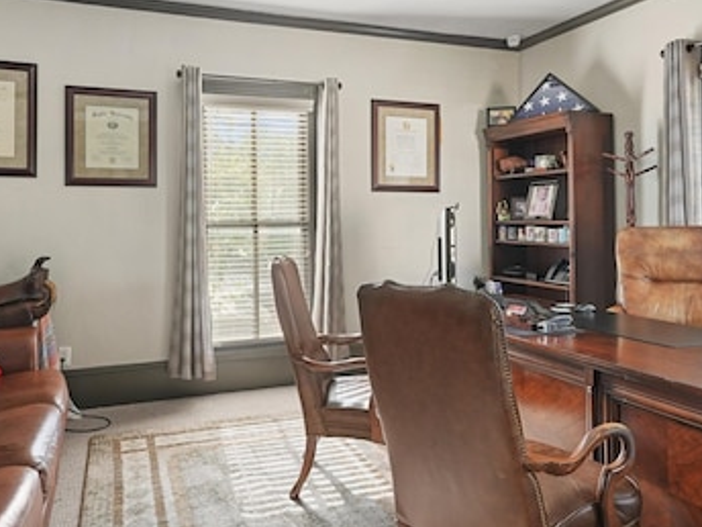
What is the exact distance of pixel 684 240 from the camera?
3.03m

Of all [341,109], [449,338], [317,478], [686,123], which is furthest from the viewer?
[341,109]

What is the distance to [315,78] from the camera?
14.3 ft

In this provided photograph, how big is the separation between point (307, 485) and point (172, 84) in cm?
279

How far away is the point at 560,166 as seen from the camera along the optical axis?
4.49 meters

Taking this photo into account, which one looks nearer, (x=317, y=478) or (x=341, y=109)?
(x=317, y=478)

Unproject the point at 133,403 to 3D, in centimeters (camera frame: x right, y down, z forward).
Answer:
(-153, 97, 388)

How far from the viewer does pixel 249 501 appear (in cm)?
260

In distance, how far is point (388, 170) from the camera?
15.4 ft

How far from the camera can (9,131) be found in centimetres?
343

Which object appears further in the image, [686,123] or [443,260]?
[443,260]

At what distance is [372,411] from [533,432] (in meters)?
0.63

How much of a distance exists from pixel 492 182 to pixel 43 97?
3.56 metres

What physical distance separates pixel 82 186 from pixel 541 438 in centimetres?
312

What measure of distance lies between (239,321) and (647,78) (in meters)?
3.33

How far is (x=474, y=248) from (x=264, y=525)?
3285mm

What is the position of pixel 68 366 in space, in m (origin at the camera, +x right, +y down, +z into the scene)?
(-1.92, 0.70, 3.69)

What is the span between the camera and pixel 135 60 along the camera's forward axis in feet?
12.4

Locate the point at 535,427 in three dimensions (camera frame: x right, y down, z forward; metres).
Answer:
(0.71, 0.64, 2.38)

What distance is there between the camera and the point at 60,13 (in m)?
3.52

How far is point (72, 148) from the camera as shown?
11.9ft

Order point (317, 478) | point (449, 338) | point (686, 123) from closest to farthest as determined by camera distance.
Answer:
point (449, 338) → point (317, 478) → point (686, 123)

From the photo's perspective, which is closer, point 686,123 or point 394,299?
point 394,299
